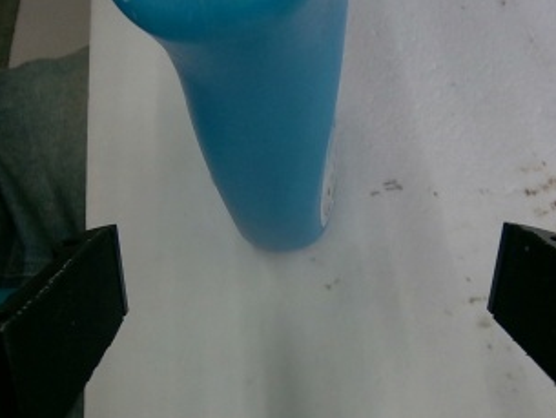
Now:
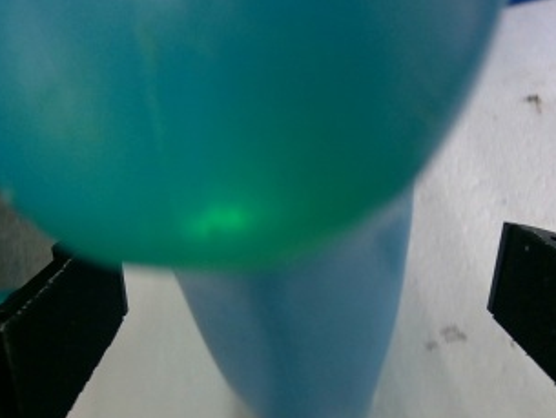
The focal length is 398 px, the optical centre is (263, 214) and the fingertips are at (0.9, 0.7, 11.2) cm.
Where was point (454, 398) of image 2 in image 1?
[385, 229]
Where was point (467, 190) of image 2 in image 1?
[425, 73]
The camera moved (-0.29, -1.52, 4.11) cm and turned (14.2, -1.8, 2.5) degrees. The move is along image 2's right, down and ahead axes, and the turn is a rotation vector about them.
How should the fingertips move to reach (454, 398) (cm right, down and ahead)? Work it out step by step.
In image 1: (385, 229)
Lens distortion: small
Without the rotation = (385, 229) rotated by (-14.2, 1.8, -2.5) degrees = (407, 325)
Shift in y = 325 - 398 = -73 px
Pixels from centre = 325 - 214 = 111 px
Depth = (focal length · move down - pixels from centre · move ahead) / shift = (398 · (-1.52) - 111 · 4.11) / (-73) = (-604.96 - 456.21) / (-73) = -1061.17 / (-73) = 14.5 cm
Right of the camera = (x - centre x) · depth / focal length = (454 - 263) · 14.5 / 398 = 7.0 cm
Down from the camera = (y - centre y) · depth / focal length = (398 - 214) · 14.5 / 398 = 6.7 cm
From the fingertips = (right, down, depth) - fingertips = (7.0, 6.7, 14.5) - (0.9, 0.7, 11.2) = (6.1, 6.0, 3.3) cm
Between the fingers? no
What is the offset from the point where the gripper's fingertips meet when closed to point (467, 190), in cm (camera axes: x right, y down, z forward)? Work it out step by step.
In image 1: (425, 73)
Lens distortion: small
Without the rotation = (425, 73) rotated by (-14.2, 1.8, -2.5) degrees = (426, 169)
Shift in x = 426 - 467 = -41 px
Pixels from centre = 426 - 263 = 163 px
Depth = (focal length · move right - pixels from centre · move ahead) / shift = (398 · (-0.29) - 163 · 4.11) / (-41) = (-115.42 - 669.93) / (-41) = -785.35 / (-41) = 19.2 cm
Right of the camera = (x - centre x) · depth / focal length = (467 - 263) · 19.2 / 398 = 9.8 cm
Down from the camera = (y - centre y) · depth / focal length = (190 - 214) · 19.2 / 398 = -1.2 cm
From the fingertips = (right, down, depth) - fingertips = (9.8, -1.2, 19.2) - (0.9, 0.7, 11.2) = (8.9, -1.9, 8.0) cm
Between the fingers? no
